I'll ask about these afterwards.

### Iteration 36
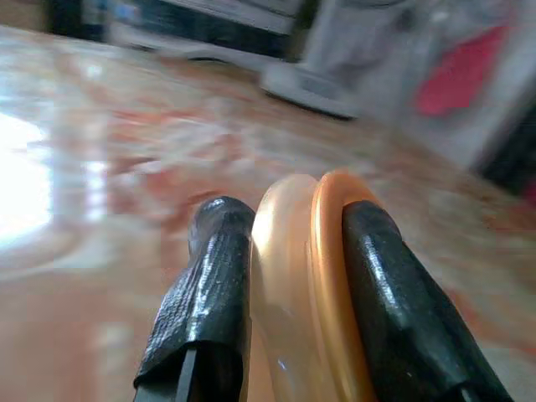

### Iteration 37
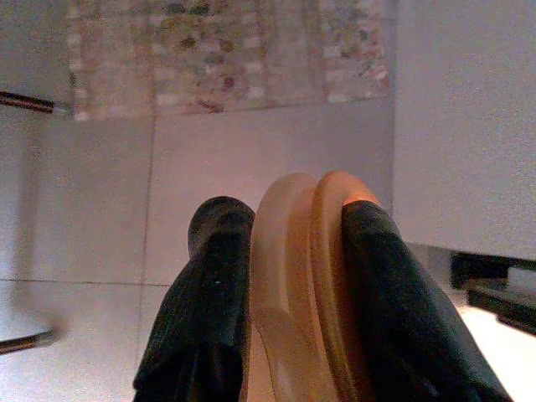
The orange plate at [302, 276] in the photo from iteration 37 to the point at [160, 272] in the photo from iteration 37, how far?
They're about 60.0 centimeters apart.

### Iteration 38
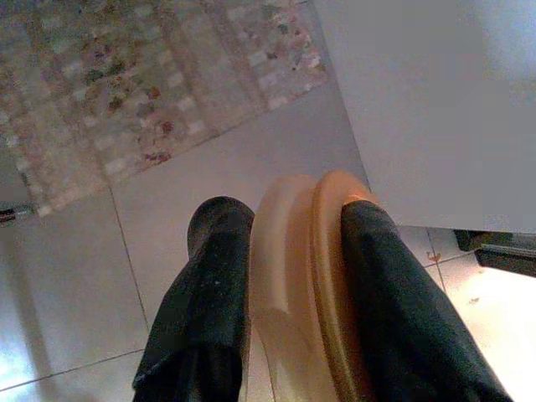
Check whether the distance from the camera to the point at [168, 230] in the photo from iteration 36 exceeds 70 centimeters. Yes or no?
no
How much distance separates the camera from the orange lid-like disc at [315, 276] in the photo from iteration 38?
It's 6.8 centimeters away.
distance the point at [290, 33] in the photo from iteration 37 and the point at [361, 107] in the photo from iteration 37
About 20.3 centimeters.
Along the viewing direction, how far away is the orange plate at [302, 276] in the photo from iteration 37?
I'd estimate 7.3 centimeters.
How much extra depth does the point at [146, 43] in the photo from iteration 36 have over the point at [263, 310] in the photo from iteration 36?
Around 76.2 centimeters, I think.
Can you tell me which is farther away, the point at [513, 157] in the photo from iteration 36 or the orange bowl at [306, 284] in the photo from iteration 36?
The farther one is the point at [513, 157] in the photo from iteration 36.
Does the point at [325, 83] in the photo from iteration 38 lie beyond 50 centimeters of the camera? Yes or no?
yes
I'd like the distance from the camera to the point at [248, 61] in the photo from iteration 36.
101.5 centimeters, roughly.
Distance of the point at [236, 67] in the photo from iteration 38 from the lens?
65.1 centimeters.
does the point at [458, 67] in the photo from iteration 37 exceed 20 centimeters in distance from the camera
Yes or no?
yes
